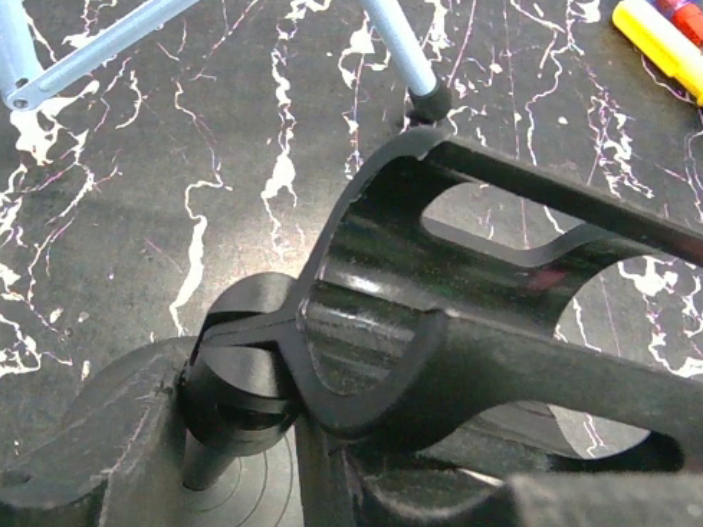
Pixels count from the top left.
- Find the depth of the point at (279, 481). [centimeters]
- Estimated at 7.3 cm.
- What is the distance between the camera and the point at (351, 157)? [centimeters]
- Close to 32.9 cm.
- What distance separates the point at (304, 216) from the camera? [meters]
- Around 0.305 m.
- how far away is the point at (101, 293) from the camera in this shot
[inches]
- Close to 10.3 in.
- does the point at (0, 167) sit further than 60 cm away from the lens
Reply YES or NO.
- NO
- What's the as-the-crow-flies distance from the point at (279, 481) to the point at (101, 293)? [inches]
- I get 8.4 in.
